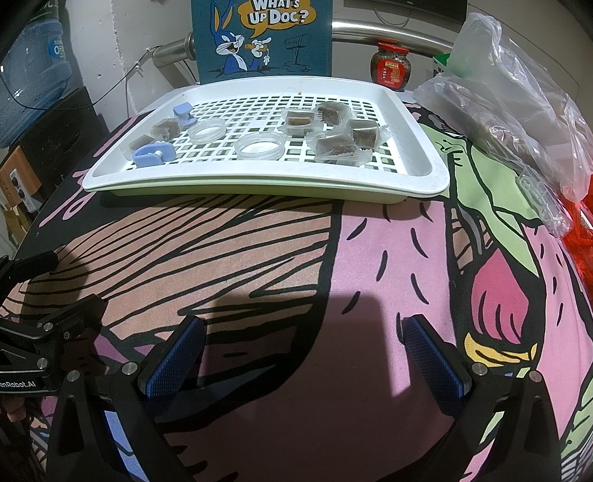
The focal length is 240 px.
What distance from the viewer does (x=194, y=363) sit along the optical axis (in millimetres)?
99

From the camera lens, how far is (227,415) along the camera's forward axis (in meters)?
0.08

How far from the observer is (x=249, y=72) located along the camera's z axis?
1.200ft

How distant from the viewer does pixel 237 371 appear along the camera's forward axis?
9.8 cm

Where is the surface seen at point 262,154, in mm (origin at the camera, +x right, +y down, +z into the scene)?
(-25, -64, 167)

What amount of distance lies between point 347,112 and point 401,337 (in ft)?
0.70

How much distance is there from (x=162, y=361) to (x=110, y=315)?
0.282ft

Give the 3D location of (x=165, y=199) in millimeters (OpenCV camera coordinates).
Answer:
(-111, -36, 178)

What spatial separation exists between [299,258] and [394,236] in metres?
0.06

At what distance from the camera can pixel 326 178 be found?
12.6 centimetres

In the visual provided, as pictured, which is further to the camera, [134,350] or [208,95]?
[208,95]

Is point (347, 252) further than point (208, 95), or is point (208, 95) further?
point (208, 95)

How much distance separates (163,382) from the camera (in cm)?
6.3

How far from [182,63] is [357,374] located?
808 mm

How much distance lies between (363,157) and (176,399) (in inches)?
7.22

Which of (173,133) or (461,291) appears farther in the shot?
(173,133)

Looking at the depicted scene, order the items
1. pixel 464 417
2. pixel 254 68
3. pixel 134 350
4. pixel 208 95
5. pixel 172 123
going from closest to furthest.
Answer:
pixel 464 417 → pixel 134 350 → pixel 172 123 → pixel 208 95 → pixel 254 68

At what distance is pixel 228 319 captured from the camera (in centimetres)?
11.5

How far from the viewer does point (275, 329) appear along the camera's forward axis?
0.366 feet

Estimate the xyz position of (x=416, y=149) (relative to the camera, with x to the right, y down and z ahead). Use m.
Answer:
(0.096, -0.075, 0.165)

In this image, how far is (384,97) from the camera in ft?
0.82

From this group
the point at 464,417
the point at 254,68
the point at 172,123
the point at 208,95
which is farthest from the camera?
the point at 254,68

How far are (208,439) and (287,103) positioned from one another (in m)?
0.33
